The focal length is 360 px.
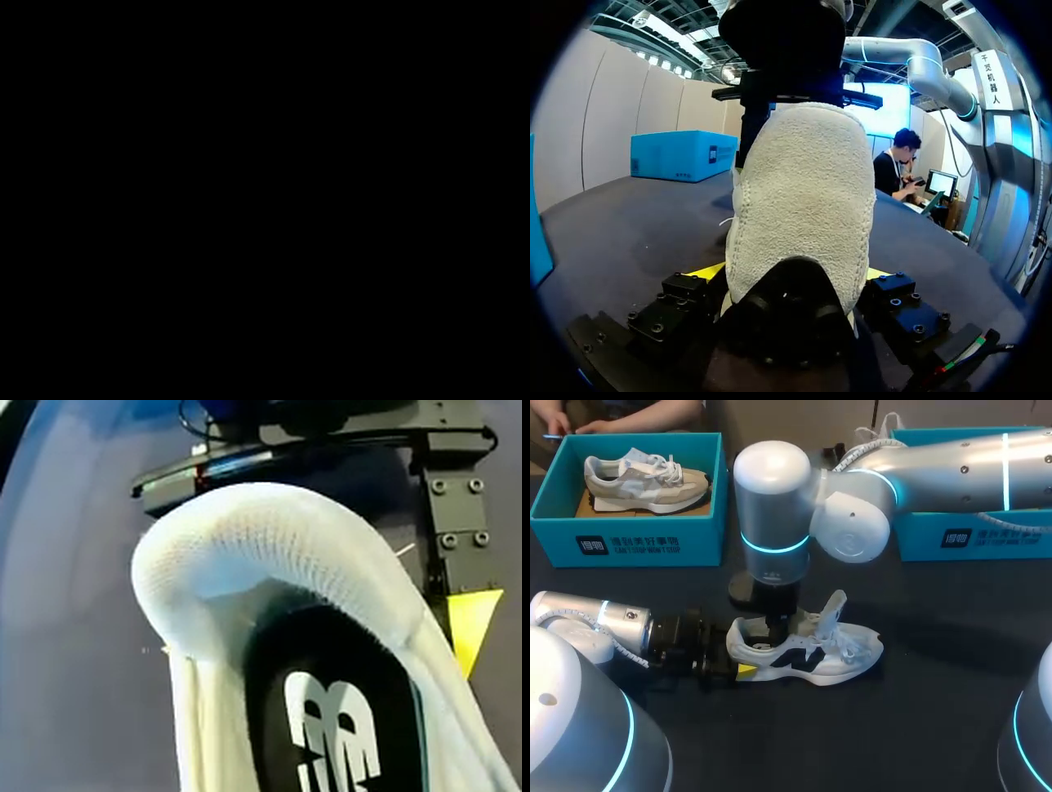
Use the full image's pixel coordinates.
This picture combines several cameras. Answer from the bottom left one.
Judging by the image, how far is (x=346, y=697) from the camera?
0.359ft

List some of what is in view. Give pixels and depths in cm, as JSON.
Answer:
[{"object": "black insole", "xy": [331, 732], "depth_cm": 11.1}]

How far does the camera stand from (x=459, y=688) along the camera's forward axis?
7.6 centimetres

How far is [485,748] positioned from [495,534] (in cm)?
11.6

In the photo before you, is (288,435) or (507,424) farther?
(507,424)

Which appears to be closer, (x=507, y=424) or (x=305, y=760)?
(x=305, y=760)

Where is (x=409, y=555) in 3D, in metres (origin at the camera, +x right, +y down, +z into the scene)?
(0.067, -0.021, 0.158)

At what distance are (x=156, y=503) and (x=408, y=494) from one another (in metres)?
0.117

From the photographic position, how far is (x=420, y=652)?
0.254ft

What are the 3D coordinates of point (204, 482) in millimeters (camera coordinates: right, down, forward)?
(-24, -43, 134)

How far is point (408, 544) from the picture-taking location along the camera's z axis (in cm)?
16.0

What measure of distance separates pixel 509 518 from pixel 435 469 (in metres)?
0.065

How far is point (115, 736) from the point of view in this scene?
199 millimetres

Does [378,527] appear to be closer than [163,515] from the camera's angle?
No

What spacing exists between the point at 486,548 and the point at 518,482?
0.080 m

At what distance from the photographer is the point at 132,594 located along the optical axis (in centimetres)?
21.5

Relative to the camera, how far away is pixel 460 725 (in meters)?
0.074

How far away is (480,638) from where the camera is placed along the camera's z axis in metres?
0.106
